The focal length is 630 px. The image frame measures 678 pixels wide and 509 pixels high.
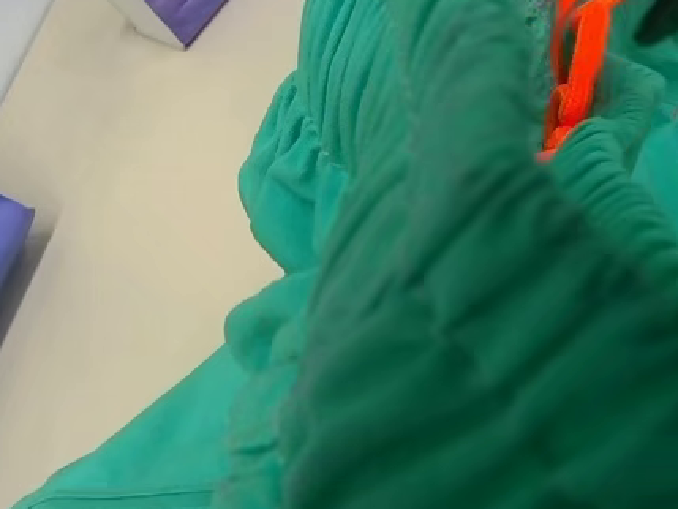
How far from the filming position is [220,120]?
0.384 meters

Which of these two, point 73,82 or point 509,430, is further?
point 73,82

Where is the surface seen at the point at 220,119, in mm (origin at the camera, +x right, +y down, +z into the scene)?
(-73, -83, 385)

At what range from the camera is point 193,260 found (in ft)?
1.082

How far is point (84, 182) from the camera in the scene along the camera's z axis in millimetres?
426

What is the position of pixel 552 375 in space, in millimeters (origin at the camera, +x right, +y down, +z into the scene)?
(25, 15, 74)

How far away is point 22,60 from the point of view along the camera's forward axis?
59.6cm

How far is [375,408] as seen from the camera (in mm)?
79

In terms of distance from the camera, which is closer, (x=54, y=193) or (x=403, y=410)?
(x=403, y=410)

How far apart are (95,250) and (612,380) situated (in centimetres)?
35.7

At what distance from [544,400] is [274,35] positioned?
37.0 centimetres

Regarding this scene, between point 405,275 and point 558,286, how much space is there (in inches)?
0.75

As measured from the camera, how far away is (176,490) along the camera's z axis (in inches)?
6.57

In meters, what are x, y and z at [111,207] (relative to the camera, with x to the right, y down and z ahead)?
(-0.146, -0.030, 0.394)

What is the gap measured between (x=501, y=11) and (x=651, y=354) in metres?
0.056

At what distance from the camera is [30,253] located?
413 millimetres

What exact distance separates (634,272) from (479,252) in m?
0.019

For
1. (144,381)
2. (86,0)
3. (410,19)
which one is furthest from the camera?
(86,0)

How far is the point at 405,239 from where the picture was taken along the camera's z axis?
0.084 meters

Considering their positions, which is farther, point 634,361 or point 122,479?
point 122,479

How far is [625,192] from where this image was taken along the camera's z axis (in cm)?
11.0

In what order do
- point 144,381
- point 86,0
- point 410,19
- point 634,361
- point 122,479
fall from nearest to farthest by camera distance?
1. point 634,361
2. point 410,19
3. point 122,479
4. point 144,381
5. point 86,0

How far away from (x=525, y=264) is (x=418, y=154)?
24mm
